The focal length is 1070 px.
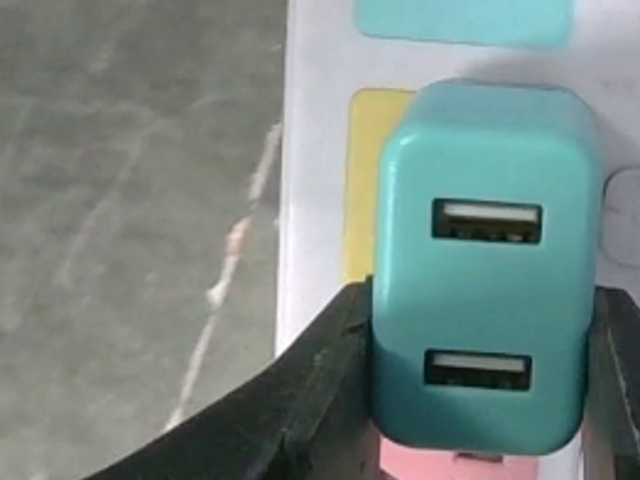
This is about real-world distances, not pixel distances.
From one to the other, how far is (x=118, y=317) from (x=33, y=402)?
0.121 feet

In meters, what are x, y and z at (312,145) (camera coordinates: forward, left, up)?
(0.172, 0.001, 0.015)

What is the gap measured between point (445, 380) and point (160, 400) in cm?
14.3

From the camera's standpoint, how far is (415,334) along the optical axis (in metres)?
0.132

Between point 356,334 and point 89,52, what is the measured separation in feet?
0.511

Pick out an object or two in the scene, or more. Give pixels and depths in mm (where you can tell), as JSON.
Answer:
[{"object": "teal plug", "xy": [484, 236], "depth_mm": 129}, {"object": "yellow outlet", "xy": [364, 182]}]

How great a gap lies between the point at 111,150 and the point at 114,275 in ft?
0.097

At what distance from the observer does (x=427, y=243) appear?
0.426 feet

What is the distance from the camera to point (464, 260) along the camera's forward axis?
0.423 feet

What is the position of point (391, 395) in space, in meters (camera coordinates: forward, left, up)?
(0.134, -0.009, -0.019)

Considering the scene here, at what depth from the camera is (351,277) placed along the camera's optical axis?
0.174 m

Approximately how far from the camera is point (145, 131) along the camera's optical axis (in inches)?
10.03

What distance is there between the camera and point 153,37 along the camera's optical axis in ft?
0.819

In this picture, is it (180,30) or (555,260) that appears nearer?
(555,260)

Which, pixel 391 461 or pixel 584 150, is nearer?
pixel 584 150

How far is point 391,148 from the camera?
0.428 feet

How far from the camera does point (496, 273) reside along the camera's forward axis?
12.8cm

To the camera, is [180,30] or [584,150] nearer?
[584,150]
